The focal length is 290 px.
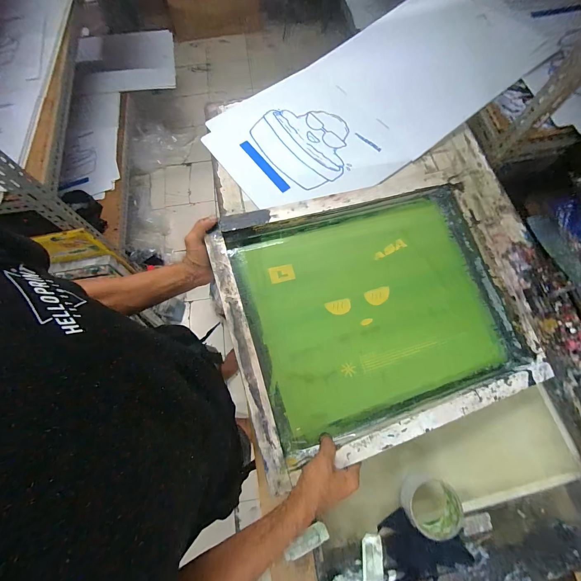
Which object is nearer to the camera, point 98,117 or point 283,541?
point 283,541

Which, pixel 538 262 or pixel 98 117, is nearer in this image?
pixel 538 262

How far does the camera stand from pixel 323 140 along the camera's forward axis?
79.2 cm

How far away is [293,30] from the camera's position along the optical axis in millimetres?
1999

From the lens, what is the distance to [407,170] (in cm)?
74.3

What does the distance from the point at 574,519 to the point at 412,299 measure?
461mm

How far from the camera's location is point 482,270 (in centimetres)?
59.8

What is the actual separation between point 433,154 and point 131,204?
141.1cm

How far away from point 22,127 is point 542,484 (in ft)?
5.318

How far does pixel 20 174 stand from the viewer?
0.734 meters

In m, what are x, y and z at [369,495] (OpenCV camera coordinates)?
(0.144, 0.375, 0.534)

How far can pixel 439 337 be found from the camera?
56.1 centimetres

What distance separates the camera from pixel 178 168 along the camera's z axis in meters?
1.723

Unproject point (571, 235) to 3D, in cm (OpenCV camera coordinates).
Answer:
(77.6, -15.1, 80.5)

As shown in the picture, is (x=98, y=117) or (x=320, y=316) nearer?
(x=320, y=316)

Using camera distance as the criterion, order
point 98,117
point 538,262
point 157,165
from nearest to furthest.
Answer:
1. point 538,262
2. point 98,117
3. point 157,165

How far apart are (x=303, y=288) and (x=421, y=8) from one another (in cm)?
95.1

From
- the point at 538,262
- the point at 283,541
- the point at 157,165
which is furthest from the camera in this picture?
the point at 157,165

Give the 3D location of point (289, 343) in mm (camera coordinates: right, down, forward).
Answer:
(-1, 94, 518)

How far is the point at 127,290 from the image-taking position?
454 mm

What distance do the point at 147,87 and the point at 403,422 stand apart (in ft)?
5.787

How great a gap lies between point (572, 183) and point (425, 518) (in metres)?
0.896

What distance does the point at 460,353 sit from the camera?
56.0 centimetres
